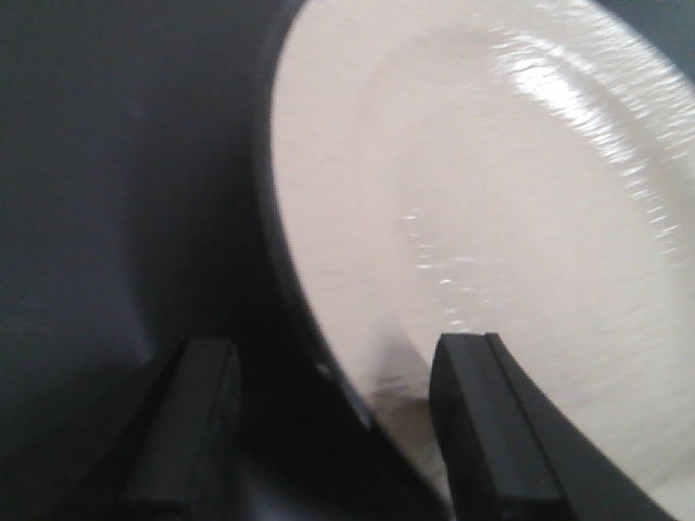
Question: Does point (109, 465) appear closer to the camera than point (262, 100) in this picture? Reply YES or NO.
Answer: YES.

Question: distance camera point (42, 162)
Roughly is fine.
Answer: 15cm.

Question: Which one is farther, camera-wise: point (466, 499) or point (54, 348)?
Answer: Point (54, 348).

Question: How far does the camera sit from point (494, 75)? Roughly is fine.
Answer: 21cm.

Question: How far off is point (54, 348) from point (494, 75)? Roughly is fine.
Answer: 18cm.

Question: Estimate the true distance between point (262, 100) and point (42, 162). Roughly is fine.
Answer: 6cm.

